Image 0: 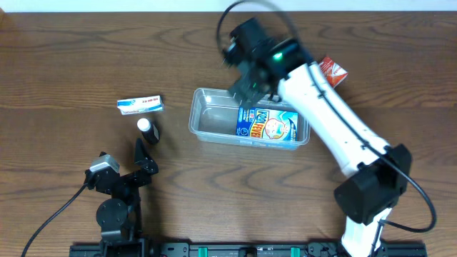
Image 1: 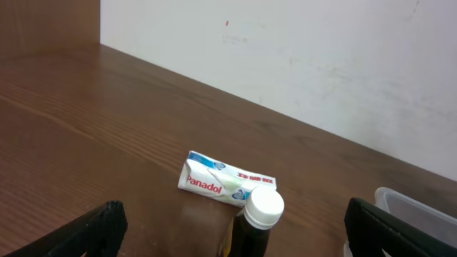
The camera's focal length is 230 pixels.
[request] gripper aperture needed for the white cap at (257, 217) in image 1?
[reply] 2.9 centimeters.
